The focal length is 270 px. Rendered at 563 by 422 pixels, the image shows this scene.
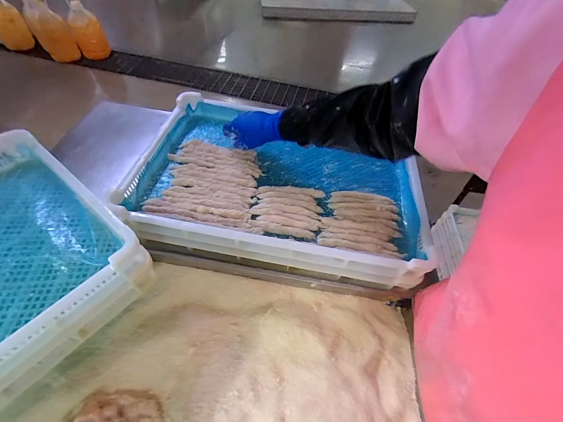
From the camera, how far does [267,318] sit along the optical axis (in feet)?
1.64

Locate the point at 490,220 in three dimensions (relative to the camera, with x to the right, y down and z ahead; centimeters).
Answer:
(17.8, 0.8, 22.7)

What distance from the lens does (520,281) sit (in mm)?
196

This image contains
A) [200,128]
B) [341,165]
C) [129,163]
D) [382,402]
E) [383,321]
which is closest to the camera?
[382,402]

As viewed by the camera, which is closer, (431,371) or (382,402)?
(431,371)

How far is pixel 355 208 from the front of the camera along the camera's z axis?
0.54 metres

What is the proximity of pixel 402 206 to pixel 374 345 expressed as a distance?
27.9cm

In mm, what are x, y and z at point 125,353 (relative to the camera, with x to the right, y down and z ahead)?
(-261, 237, 444)

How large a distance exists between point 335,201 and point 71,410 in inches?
21.64

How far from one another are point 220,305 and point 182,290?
0.08m

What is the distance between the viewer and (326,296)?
524mm

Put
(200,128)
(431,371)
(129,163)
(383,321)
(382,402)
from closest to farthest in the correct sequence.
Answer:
(431,371), (382,402), (383,321), (200,128), (129,163)

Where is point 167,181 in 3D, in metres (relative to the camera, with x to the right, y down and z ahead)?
(-0.247, -0.065, 0.575)

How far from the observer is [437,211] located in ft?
4.97

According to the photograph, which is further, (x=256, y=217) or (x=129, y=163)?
(x=129, y=163)

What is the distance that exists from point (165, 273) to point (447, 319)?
1.555 ft

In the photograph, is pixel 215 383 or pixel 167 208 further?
pixel 167 208

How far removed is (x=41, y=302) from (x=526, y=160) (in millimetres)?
579

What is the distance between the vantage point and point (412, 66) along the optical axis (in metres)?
0.35

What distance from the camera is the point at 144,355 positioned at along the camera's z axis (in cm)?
44.6

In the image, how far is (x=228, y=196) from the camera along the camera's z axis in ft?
1.76

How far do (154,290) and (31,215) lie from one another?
0.800 feet

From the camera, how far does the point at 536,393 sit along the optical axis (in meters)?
0.17
